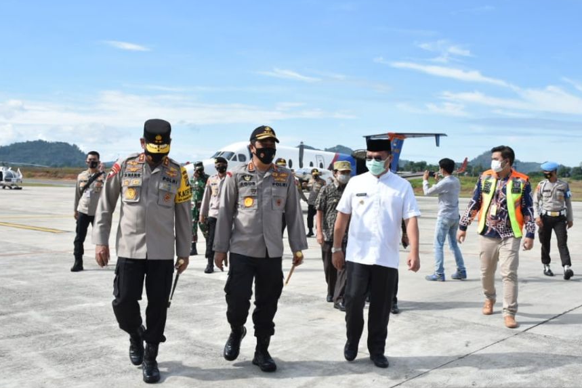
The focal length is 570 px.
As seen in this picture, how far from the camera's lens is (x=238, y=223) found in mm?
5096

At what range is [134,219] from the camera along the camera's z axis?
4.87 m

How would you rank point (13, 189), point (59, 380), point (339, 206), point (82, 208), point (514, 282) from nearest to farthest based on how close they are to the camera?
1. point (59, 380)
2. point (339, 206)
3. point (514, 282)
4. point (82, 208)
5. point (13, 189)

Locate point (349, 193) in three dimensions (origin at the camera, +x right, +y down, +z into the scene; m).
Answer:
(0.56, -0.01, 5.49)

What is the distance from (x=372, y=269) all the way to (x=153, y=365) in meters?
2.04

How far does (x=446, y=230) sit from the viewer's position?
9705 millimetres

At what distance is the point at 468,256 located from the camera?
12.6 meters

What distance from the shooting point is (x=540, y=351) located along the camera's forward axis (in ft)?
18.1

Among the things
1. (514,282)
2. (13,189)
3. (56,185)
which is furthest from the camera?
(56,185)

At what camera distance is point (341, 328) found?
6.33 metres

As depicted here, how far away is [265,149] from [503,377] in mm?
2765

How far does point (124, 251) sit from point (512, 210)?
14.4 feet

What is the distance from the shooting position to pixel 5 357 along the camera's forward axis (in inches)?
207

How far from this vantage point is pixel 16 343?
5.65 m

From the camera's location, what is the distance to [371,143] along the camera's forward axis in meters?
5.44

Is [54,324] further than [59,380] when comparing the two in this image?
Yes

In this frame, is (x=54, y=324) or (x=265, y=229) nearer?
(x=265, y=229)

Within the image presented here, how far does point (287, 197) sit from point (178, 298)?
126 inches

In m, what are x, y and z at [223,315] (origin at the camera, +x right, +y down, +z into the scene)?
(-0.78, 1.42, 6.82)

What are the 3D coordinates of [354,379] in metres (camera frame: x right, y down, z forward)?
(0.51, 1.51, 4.74)

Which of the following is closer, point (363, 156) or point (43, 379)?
point (43, 379)

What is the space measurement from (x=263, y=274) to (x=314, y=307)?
2.46 meters

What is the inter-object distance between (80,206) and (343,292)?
536cm
